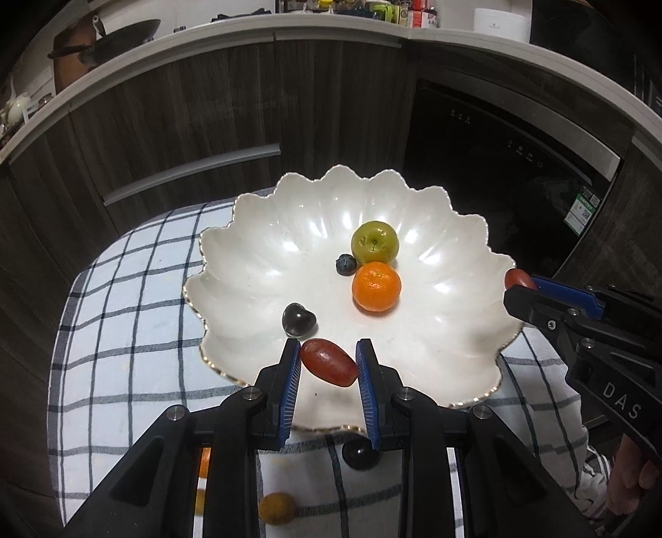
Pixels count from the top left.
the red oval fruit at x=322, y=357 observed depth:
11.1cm
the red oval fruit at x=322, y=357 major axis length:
3.0cm
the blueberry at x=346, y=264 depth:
25.3cm
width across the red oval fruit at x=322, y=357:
1.7cm
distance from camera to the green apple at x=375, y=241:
23.4cm
